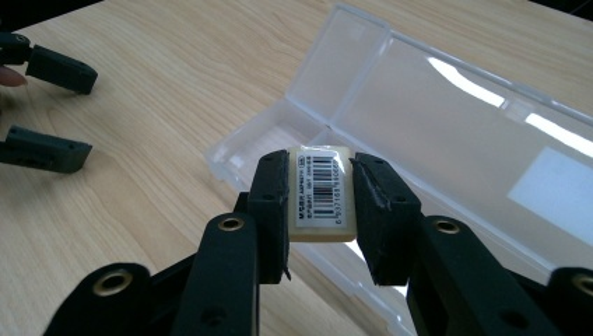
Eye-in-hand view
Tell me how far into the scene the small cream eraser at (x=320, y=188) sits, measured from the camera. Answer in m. The camera is 0.10 meters from the small cream eraser at (x=320, y=188).
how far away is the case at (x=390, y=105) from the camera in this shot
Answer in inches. I'd estimate 8 inches.
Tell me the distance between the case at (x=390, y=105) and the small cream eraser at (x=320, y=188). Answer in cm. About 12 centimeters.
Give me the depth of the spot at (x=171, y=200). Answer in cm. Roughly 19 centimeters from the viewpoint.
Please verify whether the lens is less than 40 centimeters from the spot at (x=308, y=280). Yes.
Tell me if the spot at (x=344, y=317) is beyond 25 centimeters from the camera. No.
